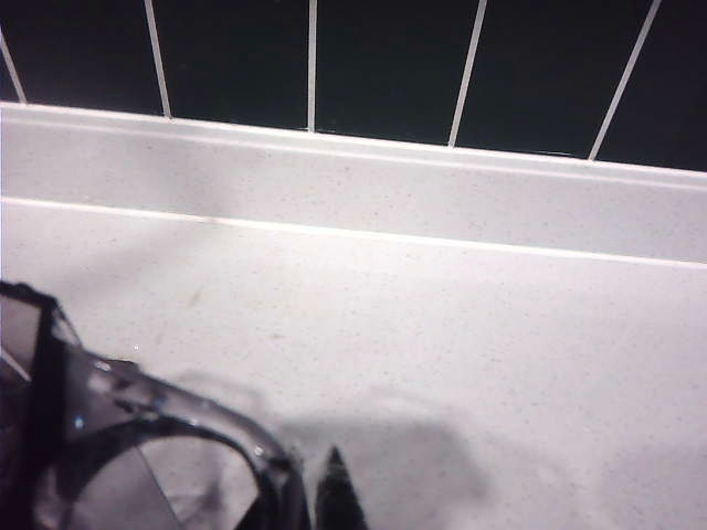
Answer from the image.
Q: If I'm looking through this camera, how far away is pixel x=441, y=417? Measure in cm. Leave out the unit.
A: 21.1
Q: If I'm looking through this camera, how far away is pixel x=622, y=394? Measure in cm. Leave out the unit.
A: 22.7
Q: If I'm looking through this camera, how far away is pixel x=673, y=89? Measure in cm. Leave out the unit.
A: 25.3
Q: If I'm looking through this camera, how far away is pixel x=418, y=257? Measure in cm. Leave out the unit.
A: 29.0
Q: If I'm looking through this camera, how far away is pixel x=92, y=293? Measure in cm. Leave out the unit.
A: 24.8
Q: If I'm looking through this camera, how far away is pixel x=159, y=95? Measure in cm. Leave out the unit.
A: 26.6
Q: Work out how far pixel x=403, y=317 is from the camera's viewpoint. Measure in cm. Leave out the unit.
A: 25.3
